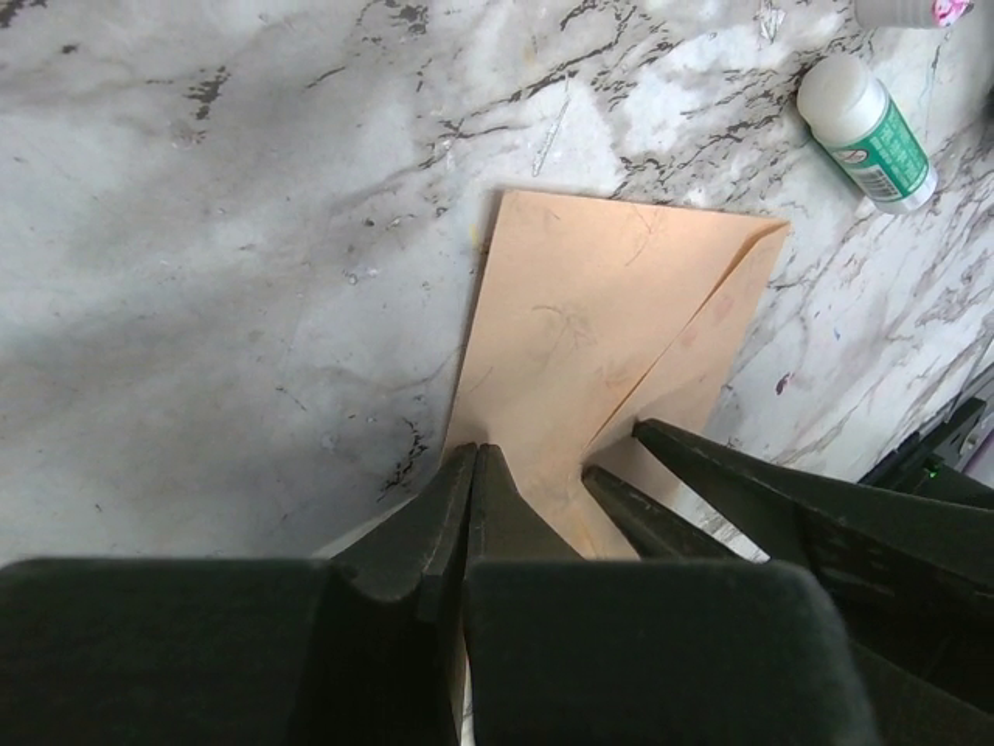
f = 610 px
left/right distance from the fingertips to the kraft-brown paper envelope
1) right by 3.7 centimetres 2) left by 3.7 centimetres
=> 1)
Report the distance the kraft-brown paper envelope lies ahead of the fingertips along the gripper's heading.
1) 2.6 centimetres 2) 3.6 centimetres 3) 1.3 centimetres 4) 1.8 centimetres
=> 2)
